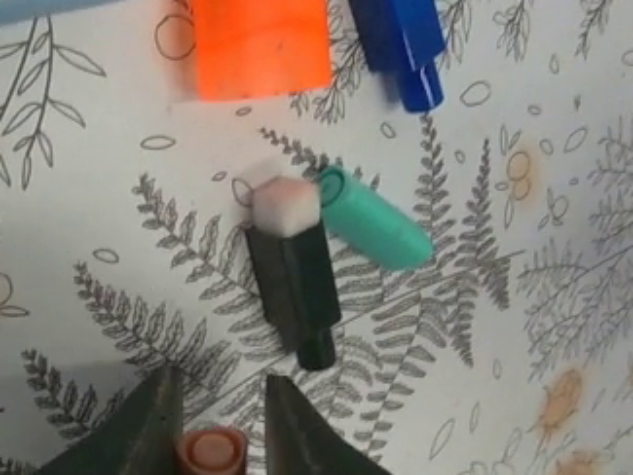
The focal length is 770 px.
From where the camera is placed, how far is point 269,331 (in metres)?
0.165

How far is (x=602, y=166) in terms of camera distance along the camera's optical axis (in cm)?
23.3

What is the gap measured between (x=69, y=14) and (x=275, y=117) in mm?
46

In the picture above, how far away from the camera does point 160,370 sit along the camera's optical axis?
5.61 inches

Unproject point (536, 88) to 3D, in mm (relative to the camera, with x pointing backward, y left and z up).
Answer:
(-207, -56, 38)

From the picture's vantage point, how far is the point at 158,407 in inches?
4.93

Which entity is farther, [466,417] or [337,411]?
[466,417]

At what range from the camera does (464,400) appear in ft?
0.705

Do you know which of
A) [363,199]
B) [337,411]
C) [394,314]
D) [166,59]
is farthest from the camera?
[394,314]

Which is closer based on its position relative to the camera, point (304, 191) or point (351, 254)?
point (304, 191)

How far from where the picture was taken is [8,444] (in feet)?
0.430

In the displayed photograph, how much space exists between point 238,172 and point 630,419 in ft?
0.639

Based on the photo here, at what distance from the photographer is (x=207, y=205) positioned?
0.488 ft

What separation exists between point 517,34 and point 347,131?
5.8cm

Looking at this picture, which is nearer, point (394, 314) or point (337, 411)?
point (337, 411)

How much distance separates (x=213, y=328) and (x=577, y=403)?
5.85 inches

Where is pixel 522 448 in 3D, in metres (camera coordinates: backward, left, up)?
(-0.239, -0.063, -0.065)

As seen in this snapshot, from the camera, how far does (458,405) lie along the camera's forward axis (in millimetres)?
214

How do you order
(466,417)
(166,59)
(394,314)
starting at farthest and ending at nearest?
(466,417), (394,314), (166,59)

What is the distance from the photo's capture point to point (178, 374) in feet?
0.490

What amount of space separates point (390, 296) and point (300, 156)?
0.046 m

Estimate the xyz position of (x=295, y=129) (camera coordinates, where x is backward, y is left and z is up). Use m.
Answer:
(-0.159, 0.005, 0.022)

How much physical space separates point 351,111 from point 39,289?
0.076 meters
